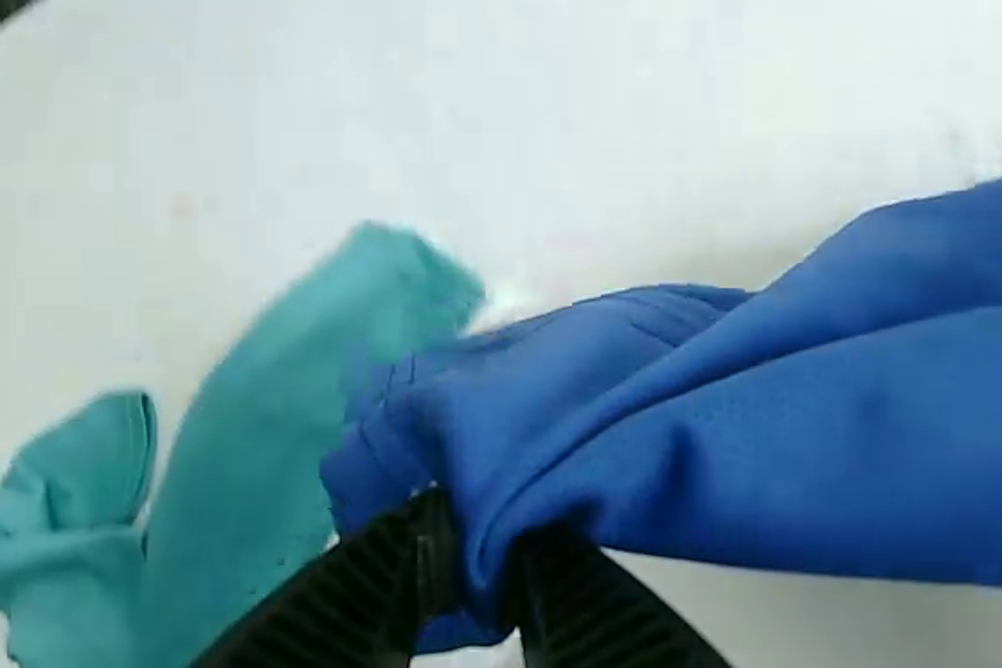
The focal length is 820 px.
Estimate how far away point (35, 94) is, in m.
0.394
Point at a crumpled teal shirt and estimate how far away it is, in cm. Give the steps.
Location: (209, 519)
Edge pixels: (7, 649), (441, 253)
Span in pixels = sqrt((441 - 7)^2 + (649 - 253)^2) = 588 px
Actual span ≈ 26.0 cm
Distance = focal length * actual span / span in pixels = 820 * 26.0 / 588 = 36.3 cm
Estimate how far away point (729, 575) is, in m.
0.294
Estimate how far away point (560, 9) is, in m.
0.320
